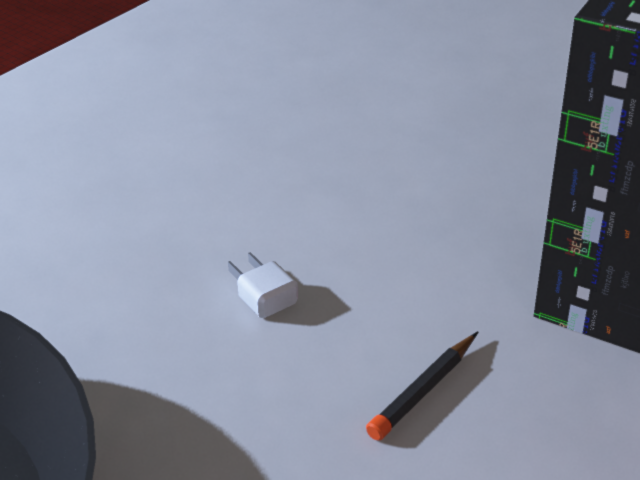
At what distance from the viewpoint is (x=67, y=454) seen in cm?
48.4

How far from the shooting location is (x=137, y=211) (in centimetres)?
66.4

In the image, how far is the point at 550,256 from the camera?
1.833ft

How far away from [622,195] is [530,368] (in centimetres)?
9.9

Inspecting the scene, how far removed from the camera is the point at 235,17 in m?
0.851

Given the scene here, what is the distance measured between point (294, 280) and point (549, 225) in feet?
0.437

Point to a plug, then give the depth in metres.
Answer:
(265, 287), 0.584 metres

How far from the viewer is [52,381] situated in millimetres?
506

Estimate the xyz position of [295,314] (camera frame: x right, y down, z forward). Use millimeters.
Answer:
(-13, 39, 592)

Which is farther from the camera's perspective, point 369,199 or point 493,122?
point 493,122

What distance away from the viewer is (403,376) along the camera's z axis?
55.6cm

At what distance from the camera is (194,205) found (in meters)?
0.667

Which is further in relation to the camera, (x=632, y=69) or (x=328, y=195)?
(x=328, y=195)

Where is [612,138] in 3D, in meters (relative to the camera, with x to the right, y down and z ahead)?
(0.129, -0.045, 0.504)

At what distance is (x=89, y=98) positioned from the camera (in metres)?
0.763

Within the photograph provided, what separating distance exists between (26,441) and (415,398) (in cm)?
18.0

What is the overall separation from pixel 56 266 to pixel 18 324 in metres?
0.106

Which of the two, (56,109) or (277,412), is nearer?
(277,412)
